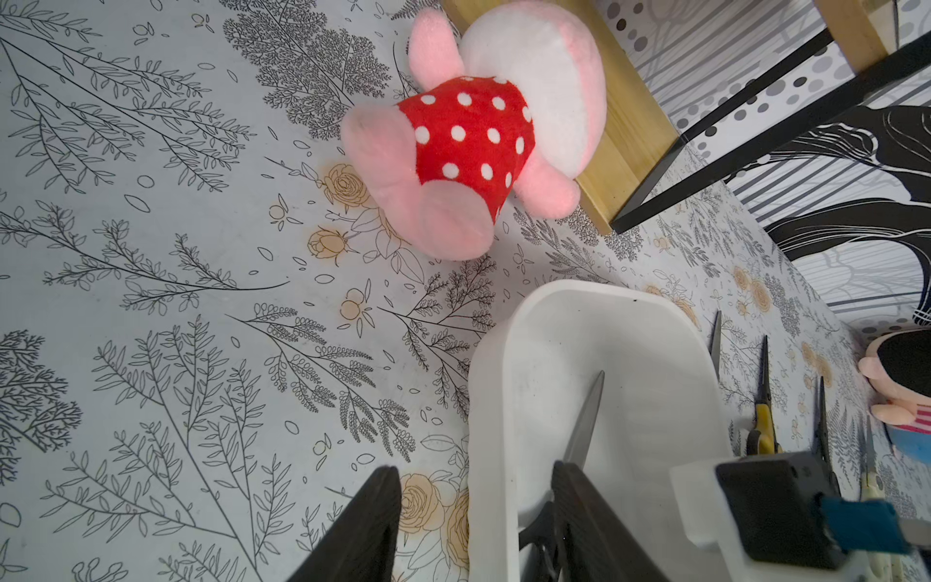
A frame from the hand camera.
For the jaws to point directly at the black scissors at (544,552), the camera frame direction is down.
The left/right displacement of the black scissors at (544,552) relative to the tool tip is 44 mm to the right.
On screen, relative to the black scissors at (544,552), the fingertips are higher.
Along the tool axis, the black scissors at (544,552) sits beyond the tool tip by 47 mm.
